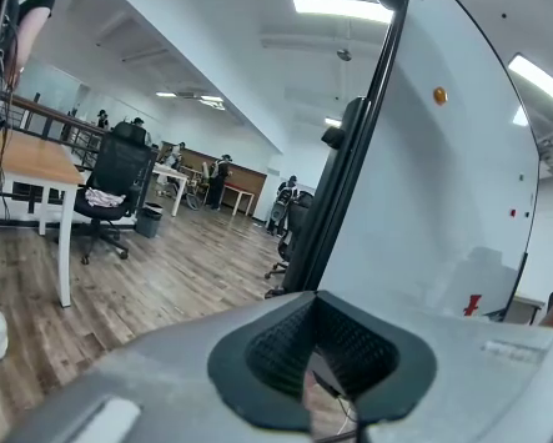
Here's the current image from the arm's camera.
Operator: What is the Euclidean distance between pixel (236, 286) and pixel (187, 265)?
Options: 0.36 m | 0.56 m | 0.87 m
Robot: 0.56 m
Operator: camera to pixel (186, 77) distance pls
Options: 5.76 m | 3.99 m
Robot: 3.99 m
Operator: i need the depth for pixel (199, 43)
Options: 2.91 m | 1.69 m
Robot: 1.69 m
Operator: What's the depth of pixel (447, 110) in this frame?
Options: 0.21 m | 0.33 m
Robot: 0.21 m
